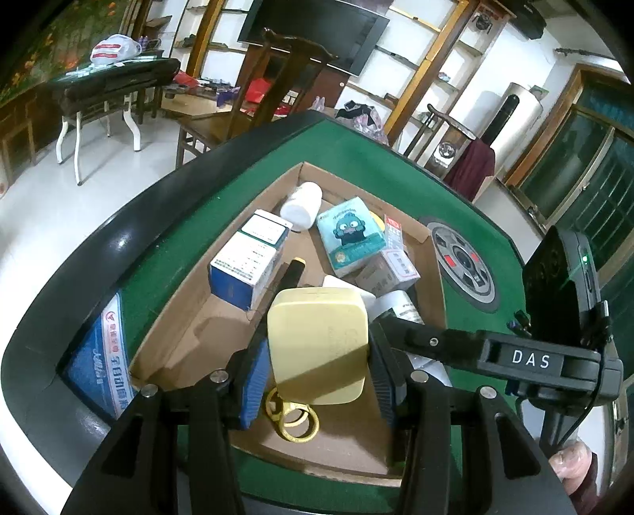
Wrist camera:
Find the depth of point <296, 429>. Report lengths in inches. From where the picture was taken, point <296, 429> is about 5.2 in away.
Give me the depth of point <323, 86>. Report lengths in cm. The camera sees point <323, 86> at a depth of 169.6 cm.
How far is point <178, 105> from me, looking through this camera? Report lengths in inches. Along the camera's viewing axis, point <178, 105> is 62.3 in out.
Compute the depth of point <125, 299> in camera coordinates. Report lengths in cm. Point <125, 299> lies at roughly 13.6 cm from the camera.
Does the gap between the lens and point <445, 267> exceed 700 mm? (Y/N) N
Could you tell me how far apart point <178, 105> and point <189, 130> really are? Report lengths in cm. The distance of point <178, 105> from point <189, 130> is about 134.9 cm.
